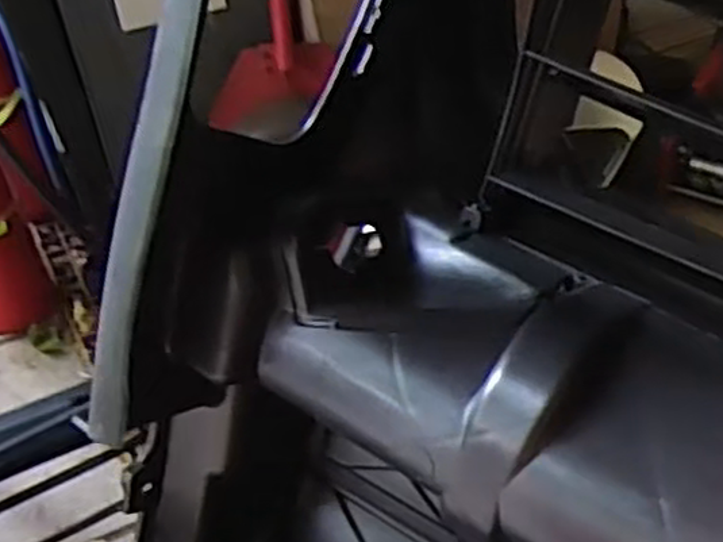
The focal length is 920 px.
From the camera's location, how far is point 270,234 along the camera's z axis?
35.6 centimetres

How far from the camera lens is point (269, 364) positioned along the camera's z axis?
0.36 m

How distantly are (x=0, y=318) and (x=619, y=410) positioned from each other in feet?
4.33

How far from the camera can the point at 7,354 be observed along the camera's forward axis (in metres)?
1.47

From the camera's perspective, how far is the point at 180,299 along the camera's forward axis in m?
0.36

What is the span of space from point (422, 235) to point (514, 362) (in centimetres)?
9.7

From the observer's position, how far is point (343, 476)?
485 millimetres

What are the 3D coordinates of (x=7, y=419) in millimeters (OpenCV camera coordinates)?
(-353, 152, 959)

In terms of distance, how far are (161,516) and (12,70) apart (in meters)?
1.23

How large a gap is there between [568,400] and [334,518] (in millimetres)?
233

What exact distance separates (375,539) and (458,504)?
0.17 meters

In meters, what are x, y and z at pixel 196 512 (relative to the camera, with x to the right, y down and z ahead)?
(-0.080, 0.120, 0.458)

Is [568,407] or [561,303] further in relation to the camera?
[561,303]

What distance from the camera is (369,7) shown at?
370mm

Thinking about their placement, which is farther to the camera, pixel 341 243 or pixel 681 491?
pixel 341 243

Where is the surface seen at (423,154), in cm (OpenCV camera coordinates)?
(3.0, -5.3, 43.2)

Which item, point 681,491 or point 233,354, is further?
point 233,354

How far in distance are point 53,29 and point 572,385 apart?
3.765 feet

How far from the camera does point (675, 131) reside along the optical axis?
1.57 meters

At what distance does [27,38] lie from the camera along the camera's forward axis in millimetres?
1333

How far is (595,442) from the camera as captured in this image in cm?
30.3

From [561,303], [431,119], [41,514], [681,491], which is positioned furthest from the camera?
[41,514]

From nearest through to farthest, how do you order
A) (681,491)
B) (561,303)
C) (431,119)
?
1. (681,491)
2. (561,303)
3. (431,119)
